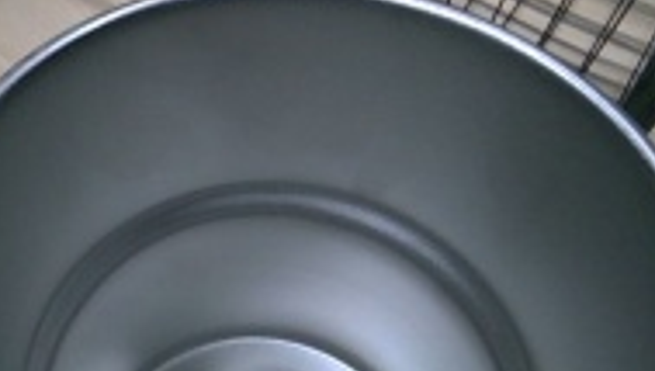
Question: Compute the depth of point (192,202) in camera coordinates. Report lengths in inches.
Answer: 3.9 in

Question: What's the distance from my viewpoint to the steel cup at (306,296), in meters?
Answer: 0.116 m

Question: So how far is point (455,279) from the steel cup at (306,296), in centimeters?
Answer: 2.5 cm

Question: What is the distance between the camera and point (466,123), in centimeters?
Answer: 9.0 cm

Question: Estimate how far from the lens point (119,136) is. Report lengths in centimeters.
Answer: 8.7 cm

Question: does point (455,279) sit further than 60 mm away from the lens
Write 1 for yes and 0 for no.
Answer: 1

